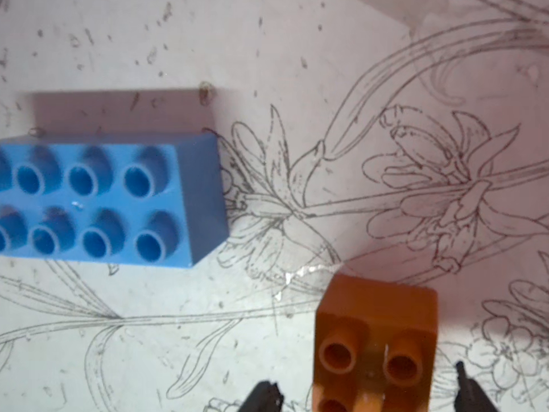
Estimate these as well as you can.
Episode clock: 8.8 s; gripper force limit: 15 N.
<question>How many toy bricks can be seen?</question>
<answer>two</answer>
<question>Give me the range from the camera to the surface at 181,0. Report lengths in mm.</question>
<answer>111 mm.</answer>
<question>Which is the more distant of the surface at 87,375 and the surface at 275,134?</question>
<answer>The surface at 87,375.</answer>
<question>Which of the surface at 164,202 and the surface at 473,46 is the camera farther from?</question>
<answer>The surface at 164,202.</answer>
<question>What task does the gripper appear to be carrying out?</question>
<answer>picking up a toy brick</answer>
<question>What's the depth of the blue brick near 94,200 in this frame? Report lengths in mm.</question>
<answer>116 mm.</answer>
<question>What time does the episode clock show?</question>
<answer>8.8 s</answer>
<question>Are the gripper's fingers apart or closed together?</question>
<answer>apart</answer>
